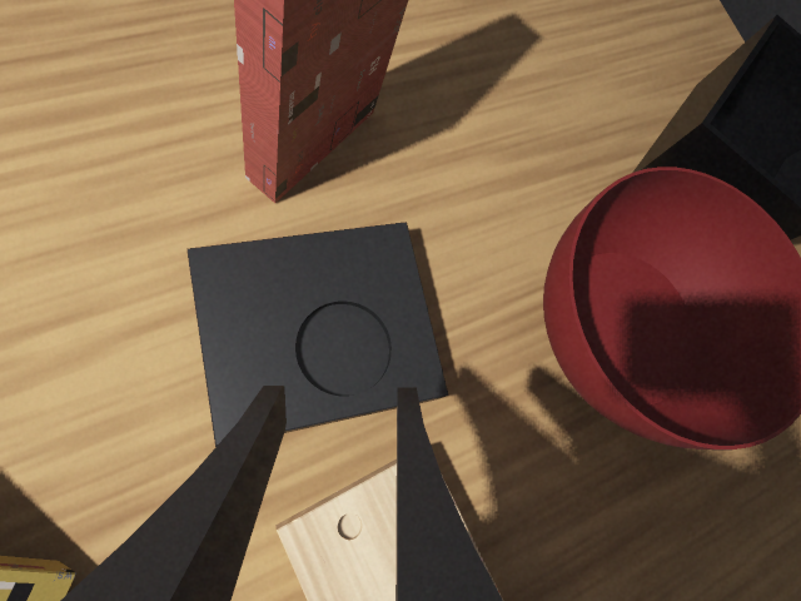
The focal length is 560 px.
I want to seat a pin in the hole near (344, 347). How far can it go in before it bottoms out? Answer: 0.5 centimeters
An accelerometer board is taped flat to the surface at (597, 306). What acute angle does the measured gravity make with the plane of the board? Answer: 90°
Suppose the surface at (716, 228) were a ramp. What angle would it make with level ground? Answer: 76°
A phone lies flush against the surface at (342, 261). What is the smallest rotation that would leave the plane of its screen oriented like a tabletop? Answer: 0°
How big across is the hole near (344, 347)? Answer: 3.7 centimeters
